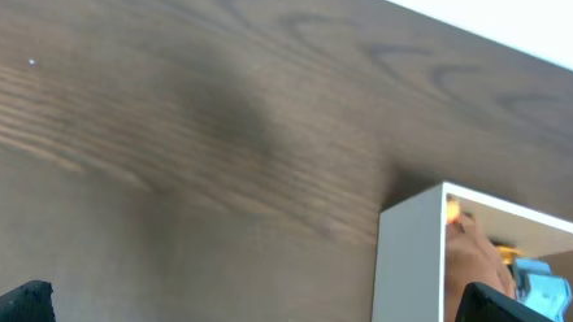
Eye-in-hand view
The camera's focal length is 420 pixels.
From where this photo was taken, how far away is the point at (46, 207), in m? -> 0.338
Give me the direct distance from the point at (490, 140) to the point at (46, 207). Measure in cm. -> 50.3
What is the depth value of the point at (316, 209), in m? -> 0.425
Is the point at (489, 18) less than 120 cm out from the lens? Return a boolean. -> True
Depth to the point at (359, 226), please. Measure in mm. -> 435
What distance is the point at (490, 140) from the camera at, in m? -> 0.545
